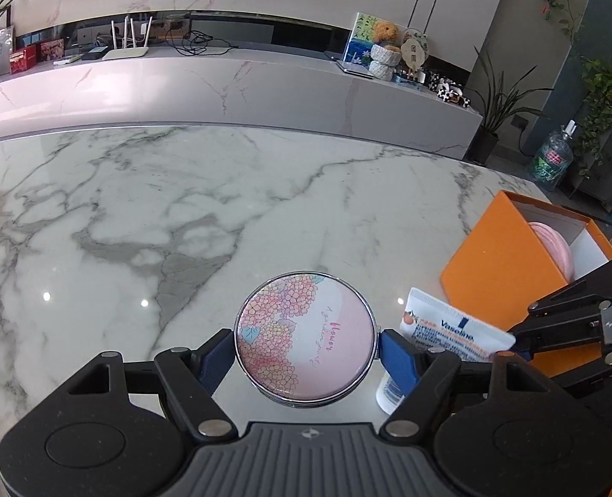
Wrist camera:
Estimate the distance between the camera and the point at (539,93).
Roughly 158.6 centimeters.
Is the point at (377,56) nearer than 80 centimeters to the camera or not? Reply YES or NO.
NO.
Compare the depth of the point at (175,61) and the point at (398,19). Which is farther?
The point at (398,19).
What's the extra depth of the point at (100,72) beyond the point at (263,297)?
Roughly 82.6 centimeters.
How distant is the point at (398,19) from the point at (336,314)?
Roughly 166.6 centimeters.
